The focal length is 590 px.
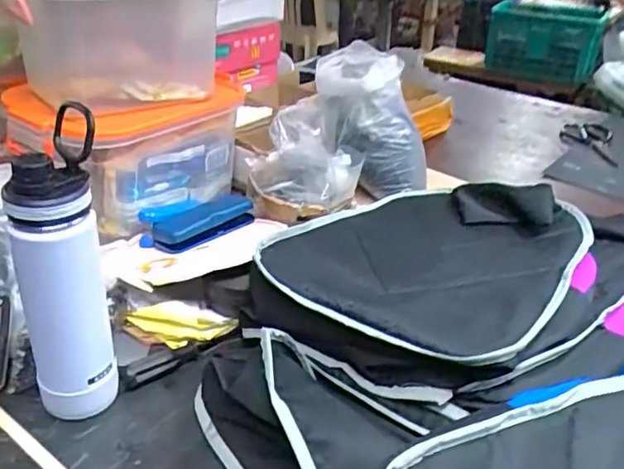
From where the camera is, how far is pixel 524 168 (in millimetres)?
1151

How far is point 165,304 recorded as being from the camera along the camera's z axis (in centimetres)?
71.7

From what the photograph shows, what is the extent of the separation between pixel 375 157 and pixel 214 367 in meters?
0.481

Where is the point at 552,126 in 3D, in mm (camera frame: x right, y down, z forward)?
(547, -246, 1333)

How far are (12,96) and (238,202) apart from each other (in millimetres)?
351

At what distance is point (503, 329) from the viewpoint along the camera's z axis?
52.8cm

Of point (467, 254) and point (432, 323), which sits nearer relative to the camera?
point (432, 323)

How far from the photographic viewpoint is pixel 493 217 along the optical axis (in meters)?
0.791

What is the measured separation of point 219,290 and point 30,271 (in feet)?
0.814

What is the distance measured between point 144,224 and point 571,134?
959 millimetres

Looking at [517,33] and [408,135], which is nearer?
[408,135]

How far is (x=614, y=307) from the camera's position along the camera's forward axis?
0.631 metres

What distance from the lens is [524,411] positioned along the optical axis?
43.0cm

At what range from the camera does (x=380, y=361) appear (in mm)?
544

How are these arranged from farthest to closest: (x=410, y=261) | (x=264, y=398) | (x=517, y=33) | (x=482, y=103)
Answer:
(x=517, y=33) → (x=482, y=103) → (x=410, y=261) → (x=264, y=398)

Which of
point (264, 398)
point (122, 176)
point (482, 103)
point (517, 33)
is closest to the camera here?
point (264, 398)

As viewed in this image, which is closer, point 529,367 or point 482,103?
point 529,367

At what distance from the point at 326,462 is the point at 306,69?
3.277 ft

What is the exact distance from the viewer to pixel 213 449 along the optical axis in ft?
1.844

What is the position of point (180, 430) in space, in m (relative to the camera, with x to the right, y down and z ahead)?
(-0.131, 0.194, 0.581)

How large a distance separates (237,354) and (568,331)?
337 millimetres

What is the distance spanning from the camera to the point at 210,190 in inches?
38.82

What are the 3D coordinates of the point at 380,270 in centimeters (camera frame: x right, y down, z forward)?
(7.4, 3.9, 63.6)
